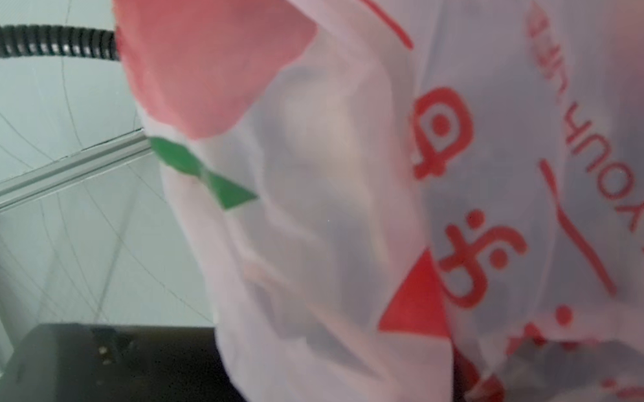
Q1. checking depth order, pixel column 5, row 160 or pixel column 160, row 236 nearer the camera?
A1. Pixel column 5, row 160

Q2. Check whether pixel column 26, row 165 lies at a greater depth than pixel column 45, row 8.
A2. Yes

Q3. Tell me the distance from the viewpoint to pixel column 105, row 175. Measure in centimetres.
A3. 83.8 centimetres

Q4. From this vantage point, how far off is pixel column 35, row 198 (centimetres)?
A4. 80.1 centimetres

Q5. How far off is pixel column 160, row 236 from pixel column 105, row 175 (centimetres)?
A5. 13.2 centimetres

